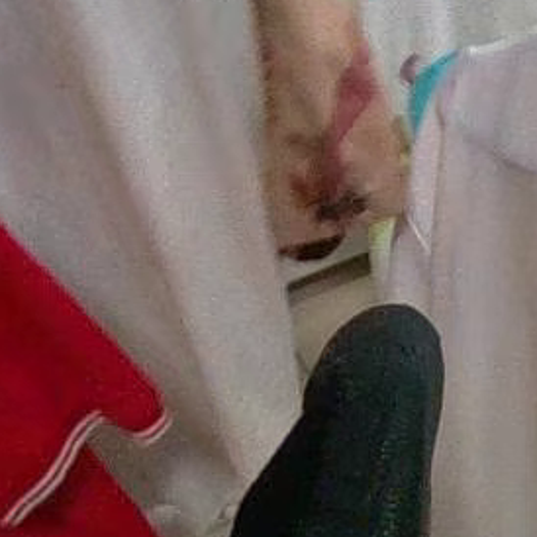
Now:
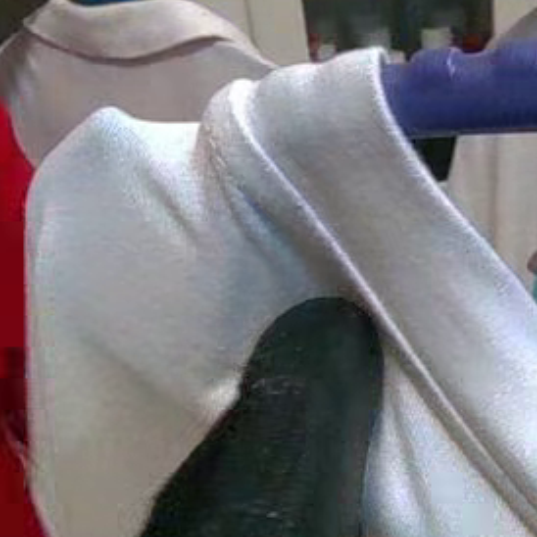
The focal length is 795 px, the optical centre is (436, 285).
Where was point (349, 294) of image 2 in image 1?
moved
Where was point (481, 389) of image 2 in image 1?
moved
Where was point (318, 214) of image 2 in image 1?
moved
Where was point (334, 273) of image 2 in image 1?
moved
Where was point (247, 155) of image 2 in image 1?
moved
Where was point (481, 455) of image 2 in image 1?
moved
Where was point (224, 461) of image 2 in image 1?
on the gripper
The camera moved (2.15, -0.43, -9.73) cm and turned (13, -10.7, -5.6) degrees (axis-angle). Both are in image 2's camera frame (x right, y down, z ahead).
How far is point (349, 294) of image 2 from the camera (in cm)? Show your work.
In image 1: it moved, so can't triangulate
Depth by eye ≈ 9.7 cm
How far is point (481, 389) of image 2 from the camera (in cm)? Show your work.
In image 1: it moved, so can't triangulate
Depth by eye ≈ 9.3 cm
